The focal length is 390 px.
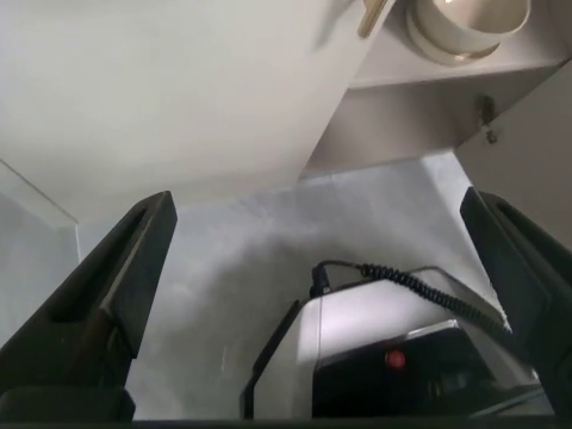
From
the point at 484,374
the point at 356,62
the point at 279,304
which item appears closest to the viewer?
the point at 356,62

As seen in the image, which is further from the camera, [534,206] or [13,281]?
[534,206]

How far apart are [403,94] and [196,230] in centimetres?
53.8

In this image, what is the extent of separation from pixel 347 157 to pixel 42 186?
54.3 centimetres

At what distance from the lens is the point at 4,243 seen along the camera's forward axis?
1.569 feet

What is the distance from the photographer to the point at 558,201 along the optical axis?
2.231 feet

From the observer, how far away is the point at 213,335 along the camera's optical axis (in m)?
0.762

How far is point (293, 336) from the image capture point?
22.05 inches

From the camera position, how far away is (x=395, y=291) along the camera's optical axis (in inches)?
23.64

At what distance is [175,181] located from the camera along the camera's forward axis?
2.050ft

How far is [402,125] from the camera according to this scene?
842 millimetres

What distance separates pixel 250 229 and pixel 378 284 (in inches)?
12.93

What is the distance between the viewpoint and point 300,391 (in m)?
0.529

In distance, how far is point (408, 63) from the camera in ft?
1.702

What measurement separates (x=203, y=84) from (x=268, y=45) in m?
0.080

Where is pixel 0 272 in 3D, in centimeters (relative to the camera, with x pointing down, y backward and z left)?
(6.8, -45.5, 33.6)

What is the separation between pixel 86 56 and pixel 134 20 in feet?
0.185

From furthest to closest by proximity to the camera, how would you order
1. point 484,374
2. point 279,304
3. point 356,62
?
point 279,304 > point 484,374 > point 356,62

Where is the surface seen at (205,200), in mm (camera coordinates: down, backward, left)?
(-27, -780, 160)

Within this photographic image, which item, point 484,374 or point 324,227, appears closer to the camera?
point 484,374

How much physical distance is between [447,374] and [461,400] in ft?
0.159

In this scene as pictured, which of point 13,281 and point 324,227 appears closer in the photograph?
point 13,281

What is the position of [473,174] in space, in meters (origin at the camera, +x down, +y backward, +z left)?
(-0.088, -0.847, -0.416)
